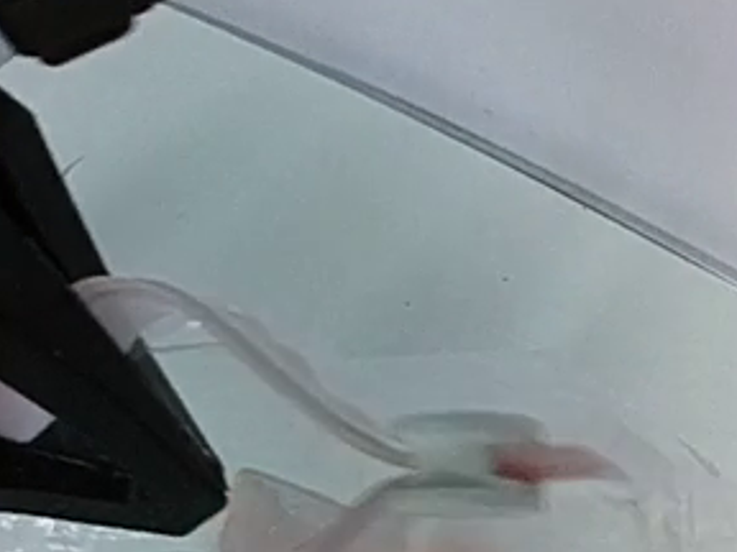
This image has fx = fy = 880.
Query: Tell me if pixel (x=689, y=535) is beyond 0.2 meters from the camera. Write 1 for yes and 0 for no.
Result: 1
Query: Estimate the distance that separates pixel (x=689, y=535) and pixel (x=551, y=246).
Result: Approx. 0.214 meters
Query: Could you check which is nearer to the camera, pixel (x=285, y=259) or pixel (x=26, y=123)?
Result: Pixel (x=26, y=123)
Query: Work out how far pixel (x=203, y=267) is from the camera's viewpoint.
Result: Approx. 0.559 meters
